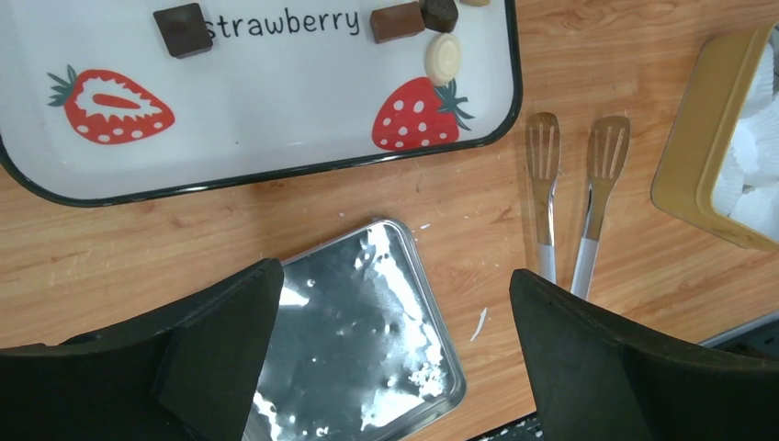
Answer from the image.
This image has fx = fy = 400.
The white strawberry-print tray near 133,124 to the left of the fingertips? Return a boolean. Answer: true
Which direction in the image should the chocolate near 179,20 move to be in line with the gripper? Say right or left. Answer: right
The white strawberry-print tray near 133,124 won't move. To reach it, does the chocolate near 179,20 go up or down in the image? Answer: down
